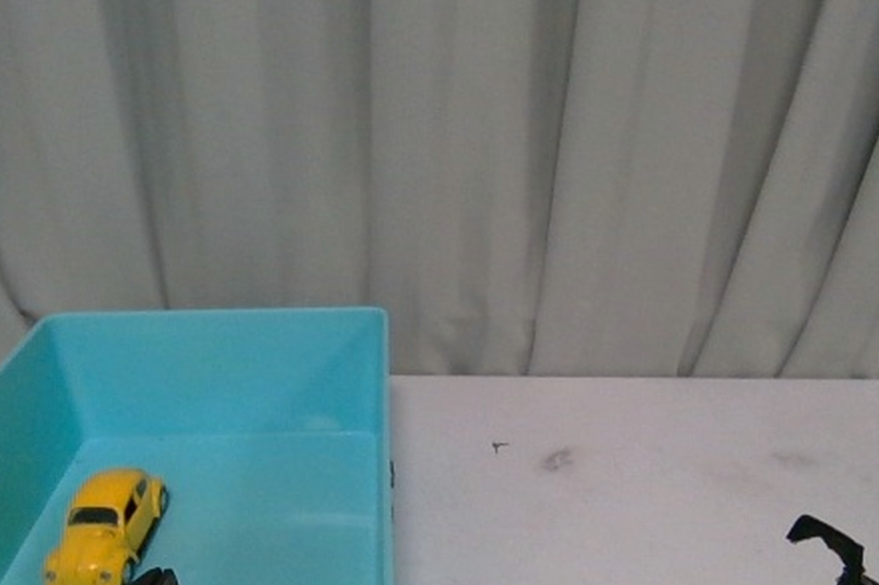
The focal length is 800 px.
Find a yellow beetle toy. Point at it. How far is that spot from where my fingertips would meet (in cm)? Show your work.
Where the fingertips would meet: at (486, 575), depth ≈ 10.2 cm
Yellow beetle toy: at (108, 530), depth ≈ 44.8 cm
Forward = object depth − fingertip depth = 44.8 − 10.2 = 34.6 cm
Right of the fingertips ≈ -18.3 cm
Down from the fingertips ≈ 4.8 cm
Distance = √(forward² + right² + down²) = √(34.6² + (-18.3)² + 4.8²) = 39.4 cm
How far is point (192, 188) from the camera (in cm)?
58.7
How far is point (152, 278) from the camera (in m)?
0.61
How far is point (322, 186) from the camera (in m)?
0.58
